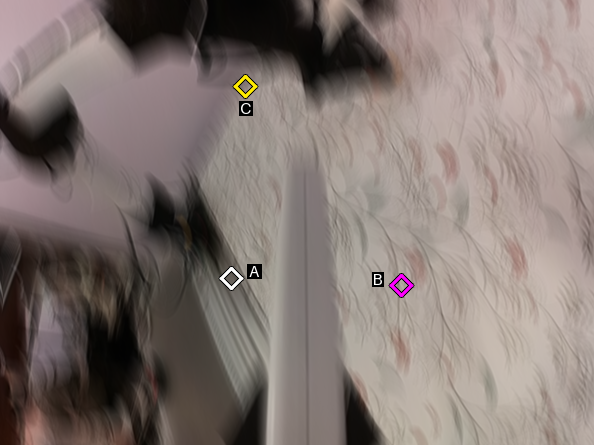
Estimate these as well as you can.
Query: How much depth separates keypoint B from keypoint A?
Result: 22.6 centimeters
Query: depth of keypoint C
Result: 65.5 centimeters
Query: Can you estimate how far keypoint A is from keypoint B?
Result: 30.2 centimeters
